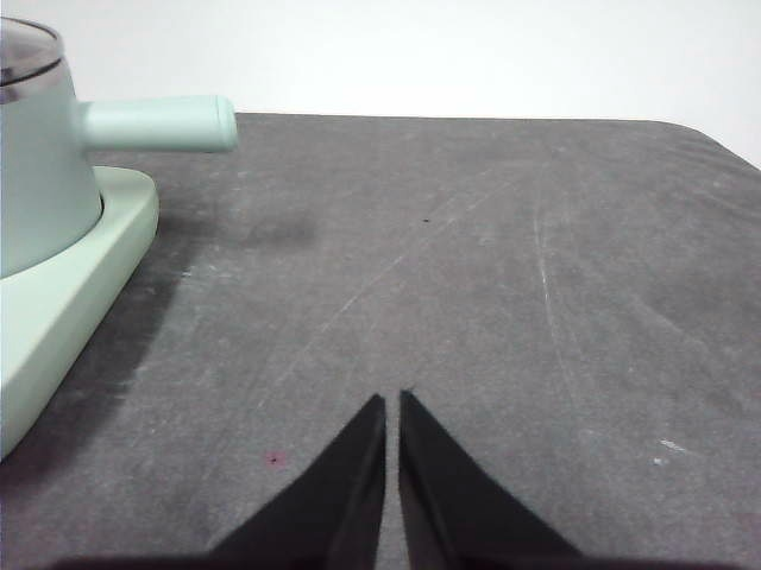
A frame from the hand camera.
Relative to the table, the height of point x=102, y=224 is 55 mm.
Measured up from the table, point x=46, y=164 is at 101 mm.
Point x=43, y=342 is 51 mm above the table.
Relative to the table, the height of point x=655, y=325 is 0 mm.
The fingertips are 114 mm off the table.
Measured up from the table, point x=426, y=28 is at 104 mm.
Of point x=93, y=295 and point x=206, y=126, point x=206, y=126 is higher.
